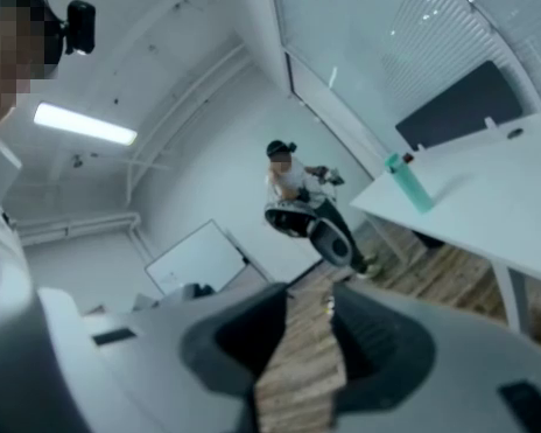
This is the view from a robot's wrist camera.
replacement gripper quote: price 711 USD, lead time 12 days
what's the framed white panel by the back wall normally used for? It looks like a whiteboard, which is used for writing or drawing with markers.
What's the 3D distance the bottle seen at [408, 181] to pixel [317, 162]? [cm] approx 209 centimeters
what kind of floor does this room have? The floor is wood or wood-look planks.
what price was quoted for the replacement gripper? 711 USD
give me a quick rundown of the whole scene It's a tilted wide-angle view of a white-walled room, with dark gripper jaws in the foreground. A person in a light top and dark cap stands further back holding some equipment, and part of another person is at the left edge. There's a white table on the right with a green bottle on it, and a ceiling light is on at upper left.
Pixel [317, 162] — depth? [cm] About 240 centimeters from the camera.
